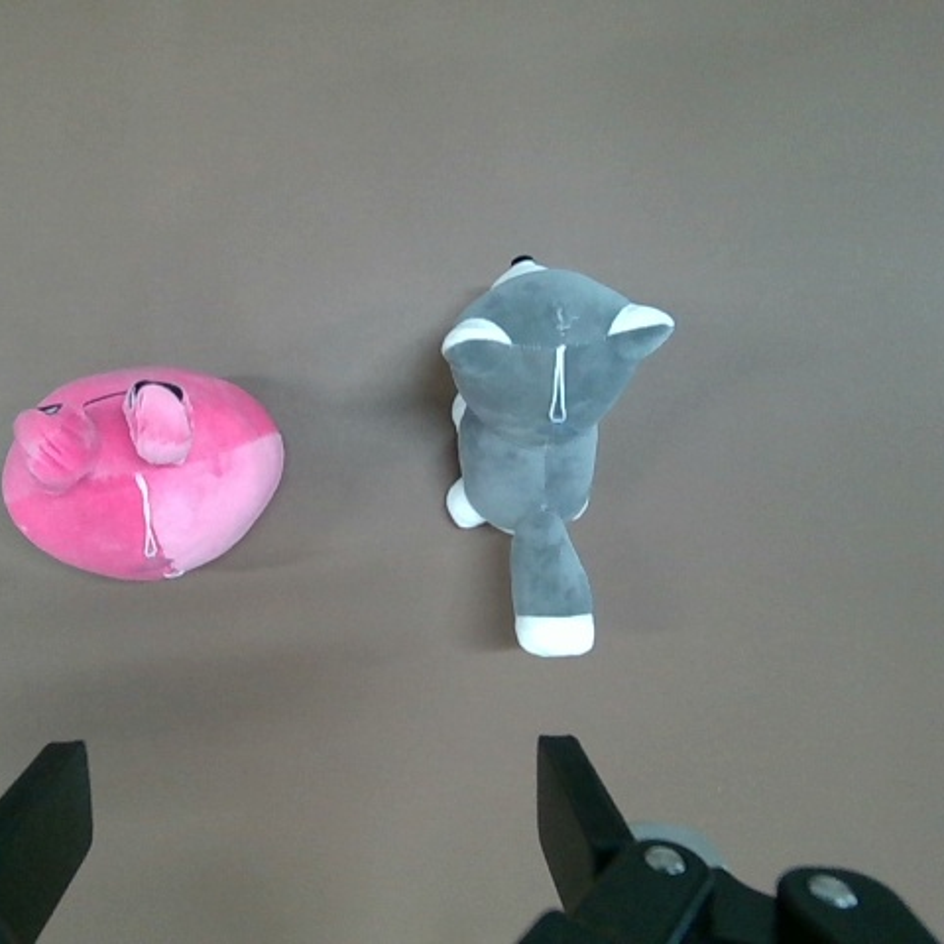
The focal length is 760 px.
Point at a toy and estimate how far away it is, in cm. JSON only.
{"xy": [144, 471], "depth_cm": 45.4}
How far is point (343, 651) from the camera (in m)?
0.62
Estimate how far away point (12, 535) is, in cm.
61.2
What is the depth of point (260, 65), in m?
0.60
